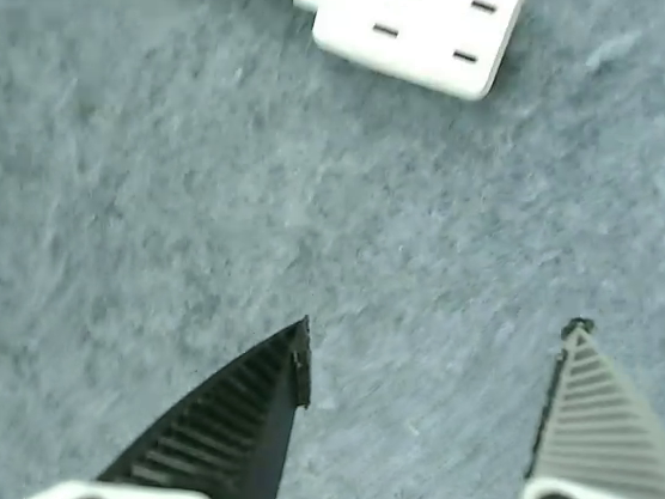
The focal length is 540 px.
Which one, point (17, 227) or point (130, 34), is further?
point (17, 227)

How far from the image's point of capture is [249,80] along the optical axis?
6.45 inches

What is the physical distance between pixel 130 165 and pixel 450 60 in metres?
0.10

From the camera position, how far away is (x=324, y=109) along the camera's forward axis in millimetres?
165

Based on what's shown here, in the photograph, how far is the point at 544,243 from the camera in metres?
0.17

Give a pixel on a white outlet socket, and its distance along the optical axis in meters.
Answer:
(409, 24), 0.137 meters

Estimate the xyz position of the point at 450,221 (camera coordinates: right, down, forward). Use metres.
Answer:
(0.038, -0.009, 0.174)

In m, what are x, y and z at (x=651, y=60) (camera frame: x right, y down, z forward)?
(0.090, -0.053, 0.154)

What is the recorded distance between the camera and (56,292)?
0.19 meters

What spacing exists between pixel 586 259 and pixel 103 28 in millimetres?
165

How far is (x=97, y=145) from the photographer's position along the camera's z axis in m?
0.17

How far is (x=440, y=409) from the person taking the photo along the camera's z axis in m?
0.20

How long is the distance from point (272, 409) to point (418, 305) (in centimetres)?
9.2

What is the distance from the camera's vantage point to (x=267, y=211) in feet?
0.58

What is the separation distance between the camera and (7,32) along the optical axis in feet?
0.54

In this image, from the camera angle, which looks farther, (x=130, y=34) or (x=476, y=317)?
(x=476, y=317)

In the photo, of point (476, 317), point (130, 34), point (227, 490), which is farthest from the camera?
point (476, 317)

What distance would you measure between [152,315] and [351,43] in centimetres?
11.6
